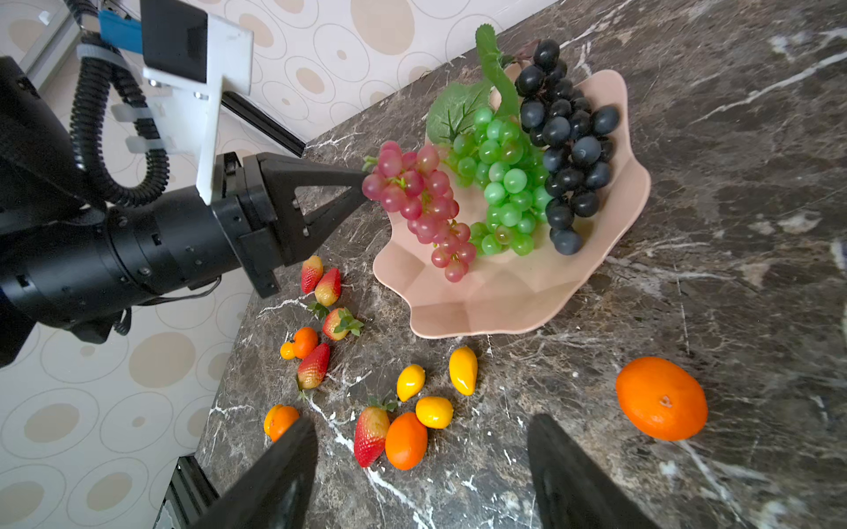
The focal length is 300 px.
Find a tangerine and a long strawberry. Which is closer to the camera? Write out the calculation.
Tangerine: at (660, 393), depth ≈ 17.0 cm
Long strawberry: at (316, 362), depth ≈ 40.2 cm
Compare the depths: 17.0 < 40.2
Closer to the camera: tangerine
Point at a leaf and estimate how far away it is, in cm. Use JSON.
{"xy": [486, 41], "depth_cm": 22.6}
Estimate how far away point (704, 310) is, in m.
0.194
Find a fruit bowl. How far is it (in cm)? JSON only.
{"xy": [513, 291], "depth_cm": 25.5}
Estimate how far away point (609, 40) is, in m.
0.307
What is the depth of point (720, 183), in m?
0.211
